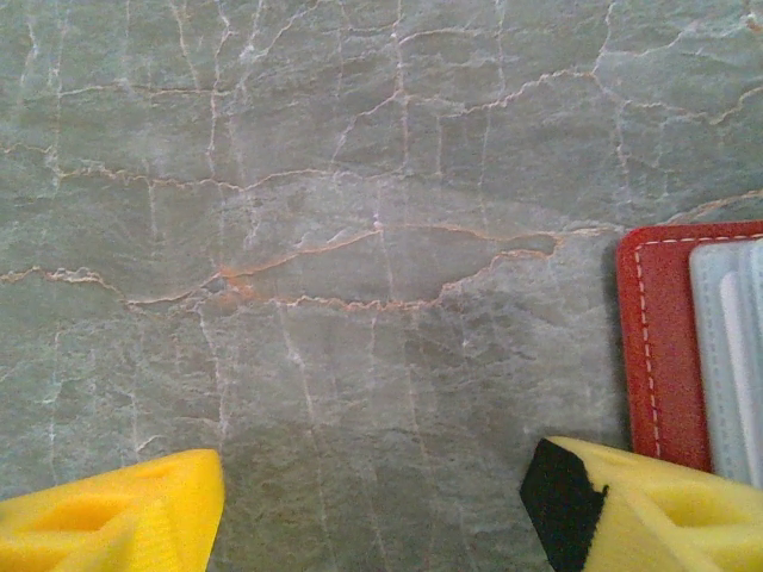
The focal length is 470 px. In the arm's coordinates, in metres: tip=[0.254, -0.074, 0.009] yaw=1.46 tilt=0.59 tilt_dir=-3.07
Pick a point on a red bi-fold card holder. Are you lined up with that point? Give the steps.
Red bi-fold card holder: at (669, 428)
Spot straight below the gripper: (383, 456)
Gap right in the image ~ 0.055 m
Gap up in the image ~ 0.006 m
Image right, in the arm's axes = (cos(yaw), sin(yaw)) = (cos(1.46), sin(1.46)) = (0.111, 0.994)
Image up, in the arm's axes = (-sin(yaw), cos(yaw)) = (-0.994, 0.111)
Move = gap right * image right + gap up * image up = 0.055 * (0.111, 0.994) + 0.006 * (-0.994, 0.111) = (0.000, 0.055) m
New position = tip + move = (0.254, -0.074) + (0.000, 0.055) = (0.254, -0.019) m
Distance to move = sqrt(0.000**2 + 0.055**2) = 0.055 m
Lined up (within 0.02 m)? 0.055 >= 0.02, so no
